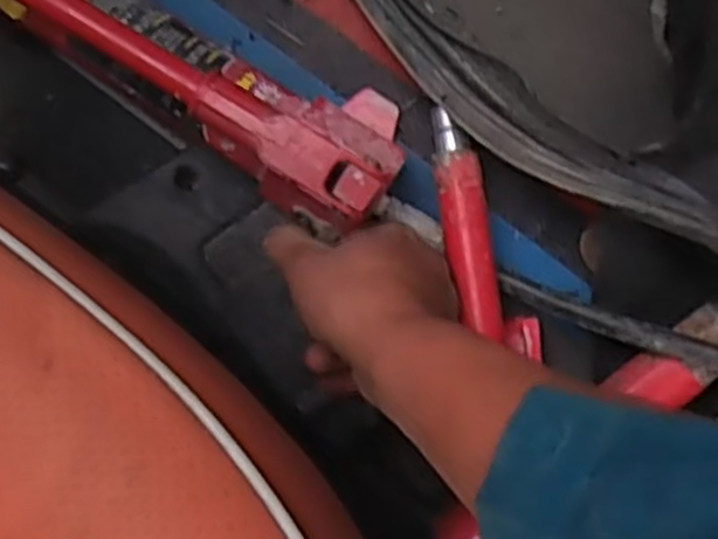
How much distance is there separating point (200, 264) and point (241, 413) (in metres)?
0.309

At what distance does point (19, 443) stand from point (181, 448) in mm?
45

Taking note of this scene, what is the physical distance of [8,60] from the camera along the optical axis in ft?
2.001

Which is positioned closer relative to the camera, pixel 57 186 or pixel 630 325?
pixel 630 325

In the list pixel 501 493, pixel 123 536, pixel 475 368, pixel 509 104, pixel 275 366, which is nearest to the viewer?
pixel 123 536

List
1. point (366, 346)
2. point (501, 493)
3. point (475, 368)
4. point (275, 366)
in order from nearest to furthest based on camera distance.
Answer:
point (501, 493) < point (475, 368) < point (366, 346) < point (275, 366)

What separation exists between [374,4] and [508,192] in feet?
0.500

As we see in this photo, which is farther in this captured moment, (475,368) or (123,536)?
(475,368)

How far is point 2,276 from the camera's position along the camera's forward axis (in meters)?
0.251

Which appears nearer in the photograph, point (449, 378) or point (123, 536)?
point (123, 536)

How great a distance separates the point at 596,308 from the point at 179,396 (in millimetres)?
342

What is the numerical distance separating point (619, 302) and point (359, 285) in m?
0.180

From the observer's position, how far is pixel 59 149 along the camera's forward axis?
0.618 meters

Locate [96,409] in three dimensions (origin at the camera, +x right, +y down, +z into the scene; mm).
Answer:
(-74, 40, 247)

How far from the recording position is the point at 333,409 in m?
0.567

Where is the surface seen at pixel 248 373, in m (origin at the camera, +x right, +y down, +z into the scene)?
(-0.071, 0.067, 0.566)

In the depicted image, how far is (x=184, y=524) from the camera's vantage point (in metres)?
0.244

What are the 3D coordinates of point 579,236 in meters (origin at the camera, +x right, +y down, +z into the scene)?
(0.148, -0.022, 0.595)

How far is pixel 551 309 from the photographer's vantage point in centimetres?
54.8

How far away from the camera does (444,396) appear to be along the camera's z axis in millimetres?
377

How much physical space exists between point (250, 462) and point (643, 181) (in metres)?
0.314

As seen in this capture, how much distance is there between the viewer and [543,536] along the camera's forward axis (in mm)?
298

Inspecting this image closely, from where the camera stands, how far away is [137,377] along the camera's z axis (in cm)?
25.3
